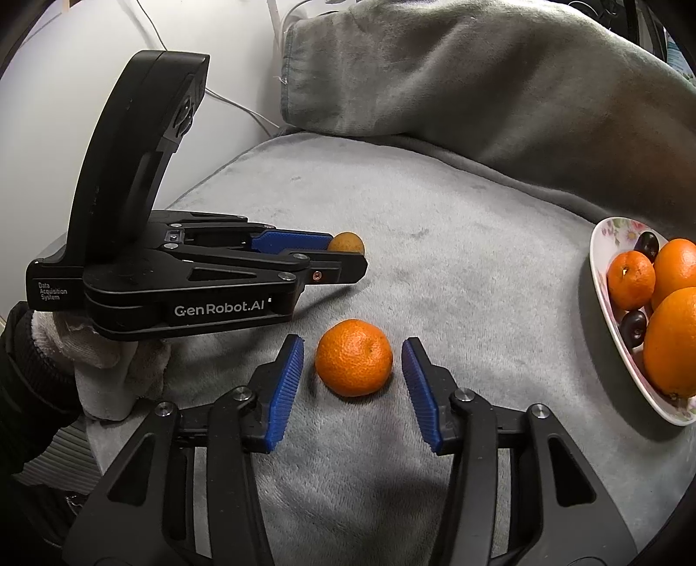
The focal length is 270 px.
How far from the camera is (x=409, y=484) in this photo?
0.090m

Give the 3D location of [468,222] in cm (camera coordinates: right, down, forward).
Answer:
(9.5, -4.2, 19.7)

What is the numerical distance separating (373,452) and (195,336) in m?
0.136

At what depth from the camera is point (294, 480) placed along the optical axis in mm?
96

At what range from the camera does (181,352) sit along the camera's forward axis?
0.151 meters

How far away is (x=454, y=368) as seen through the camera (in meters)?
0.126

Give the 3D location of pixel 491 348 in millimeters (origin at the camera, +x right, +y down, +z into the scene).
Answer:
(78, 41, 128)

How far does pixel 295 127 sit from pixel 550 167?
13.91 inches

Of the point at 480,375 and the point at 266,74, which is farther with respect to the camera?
the point at 266,74

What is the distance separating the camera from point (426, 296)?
159 mm

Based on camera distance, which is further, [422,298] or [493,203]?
[493,203]

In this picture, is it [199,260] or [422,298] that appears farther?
[422,298]

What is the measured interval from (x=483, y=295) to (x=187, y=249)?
0.534 feet

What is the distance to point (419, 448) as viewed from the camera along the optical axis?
0.102m

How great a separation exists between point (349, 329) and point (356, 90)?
0.301 metres

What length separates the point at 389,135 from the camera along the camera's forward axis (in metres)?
0.299

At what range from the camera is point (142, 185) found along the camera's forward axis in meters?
0.070
